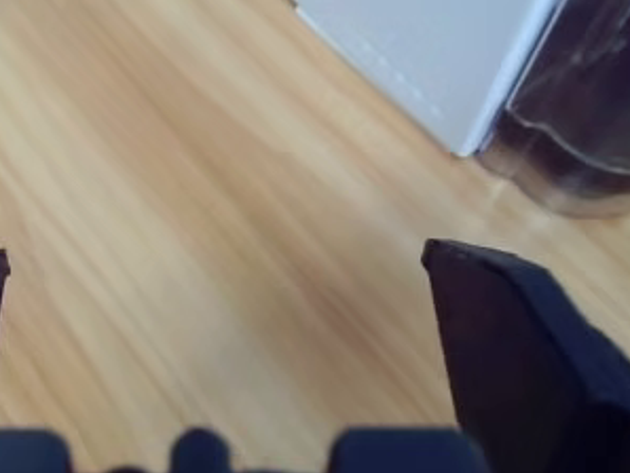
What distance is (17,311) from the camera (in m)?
0.29

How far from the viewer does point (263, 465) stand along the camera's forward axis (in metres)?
0.27

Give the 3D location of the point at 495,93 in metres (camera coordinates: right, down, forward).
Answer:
(0.071, -0.056, 0.274)

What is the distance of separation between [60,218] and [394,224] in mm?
166

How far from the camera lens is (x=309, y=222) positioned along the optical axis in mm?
310

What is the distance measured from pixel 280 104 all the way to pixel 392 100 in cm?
5.6

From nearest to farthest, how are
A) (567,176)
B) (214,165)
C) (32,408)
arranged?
1. (32,408)
2. (567,176)
3. (214,165)

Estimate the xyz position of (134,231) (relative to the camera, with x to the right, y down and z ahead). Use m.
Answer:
(-0.089, -0.003, 0.305)

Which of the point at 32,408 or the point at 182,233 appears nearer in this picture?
the point at 32,408

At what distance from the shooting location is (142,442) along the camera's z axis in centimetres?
26.7

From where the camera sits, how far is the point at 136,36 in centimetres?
35.0

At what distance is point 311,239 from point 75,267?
0.12 meters

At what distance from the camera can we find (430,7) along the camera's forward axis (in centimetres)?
26.6

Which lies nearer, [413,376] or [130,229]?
[413,376]

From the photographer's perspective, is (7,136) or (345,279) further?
(7,136)

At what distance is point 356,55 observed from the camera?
33.7 centimetres

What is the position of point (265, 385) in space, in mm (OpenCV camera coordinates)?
(-22, 67, 279)

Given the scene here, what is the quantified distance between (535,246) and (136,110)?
208 mm

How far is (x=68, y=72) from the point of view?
340 mm

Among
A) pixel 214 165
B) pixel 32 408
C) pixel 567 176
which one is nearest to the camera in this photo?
pixel 32 408

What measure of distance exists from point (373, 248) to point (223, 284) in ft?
0.24

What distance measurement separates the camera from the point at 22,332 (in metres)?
0.28

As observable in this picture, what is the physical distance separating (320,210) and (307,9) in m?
0.12
